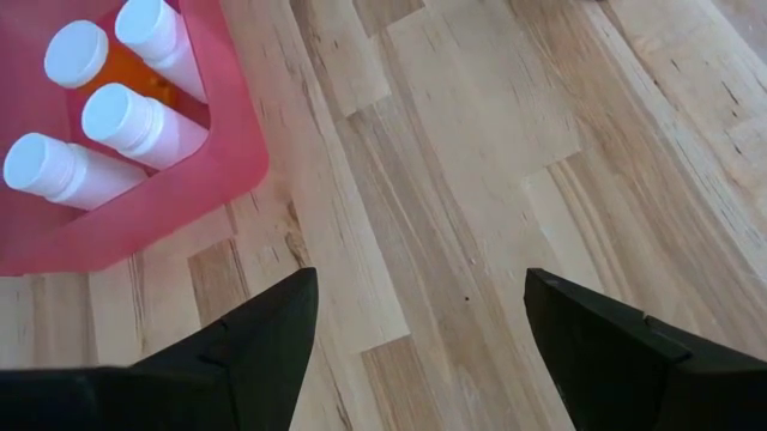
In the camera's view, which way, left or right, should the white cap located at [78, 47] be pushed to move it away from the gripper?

left

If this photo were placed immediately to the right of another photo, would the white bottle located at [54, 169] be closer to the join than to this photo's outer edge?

yes

